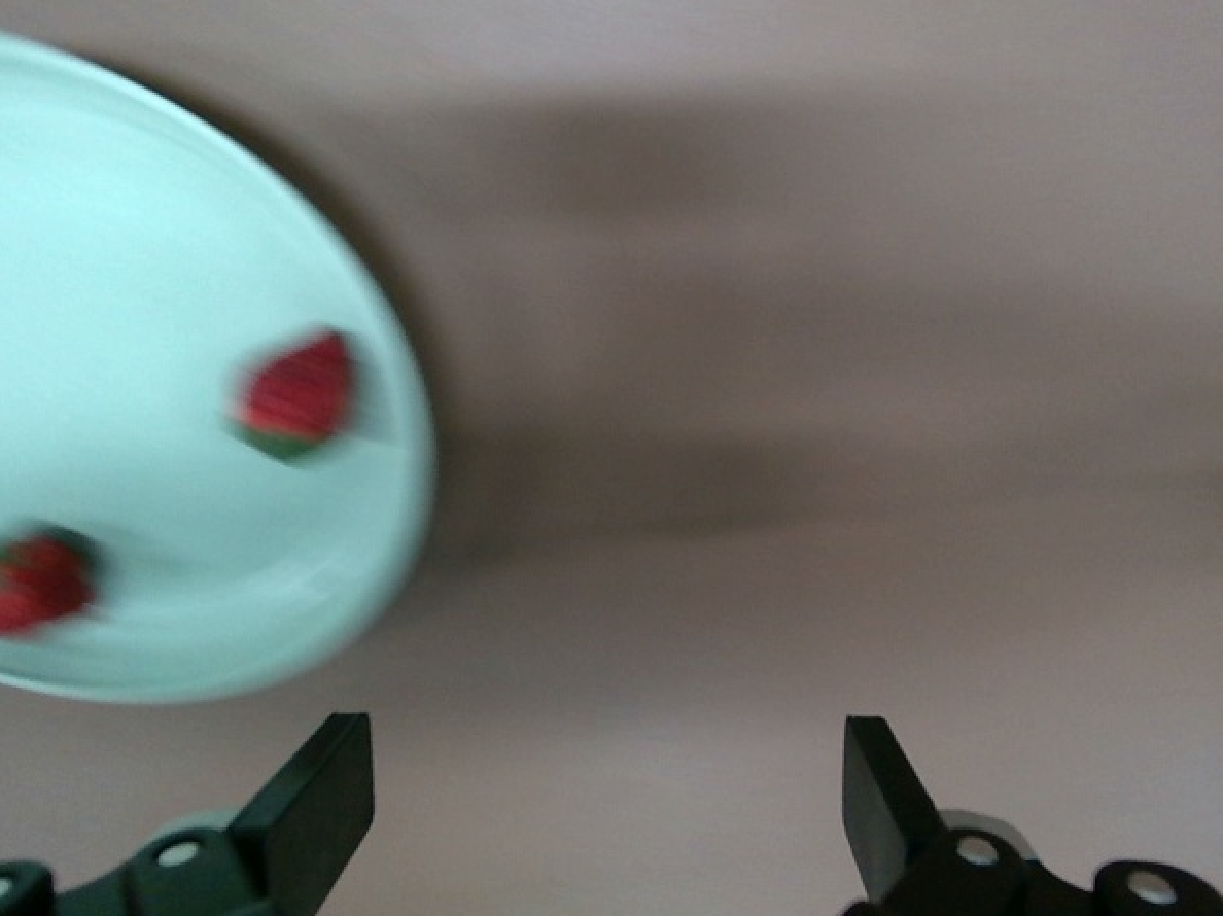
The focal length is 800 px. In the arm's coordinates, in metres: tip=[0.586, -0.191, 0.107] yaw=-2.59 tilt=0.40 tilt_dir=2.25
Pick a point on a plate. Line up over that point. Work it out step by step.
Plate: at (163, 262)
Where the gripper would land: (608, 462)
Error right in the image ≈ -0.121 m
Error up in the image ≈ 0.073 m
Image right, in the arm's axes = (cos(yaw), sin(yaw)) = (cos(-2.59), sin(-2.59)) = (-0.852, -0.524)
Image up, in the arm's axes = (-sin(yaw), cos(yaw)) = (0.524, -0.852)
Move = error right × image right + error up × image up = -0.121 × (-0.852, -0.524) + 0.073 × (0.524, -0.852) = (0.141, 0.001) m
New position = tip + move = (0.586, -0.191) + (0.141, 0.001) = (0.727, -0.190) m
Length of the move = √(0.141² + 0.001²) = 0.141 m
Already lined up (within 0.02 m)? 0.141 ≥ 0.02, so no
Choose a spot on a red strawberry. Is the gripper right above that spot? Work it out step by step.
Red strawberry: at (295, 406)
Where the gripper would land: (608, 462)
Error right in the image ≈ -0.085 m
Error up in the image ≈ 0.037 m
Image right, in the arm's axes = (cos(yaw), sin(yaw)) = (cos(-2.59), sin(-2.59)) = (-0.852, -0.524)
Image up, in the arm's axes = (-sin(yaw), cos(yaw)) = (0.524, -0.852)
Move = error right × image right + error up × image up = -0.085 × (-0.852, -0.524) + 0.037 × (0.524, -0.852) = (0.092, 0.013) m
New position = tip + move = (0.586, -0.191) + (0.092, 0.013) = (0.678, -0.178) m
Length of the move = √(0.092² + 0.013²) = 0.093 m
Lined up (within 0.02 m)? 0.093 ≥ 0.02, so no
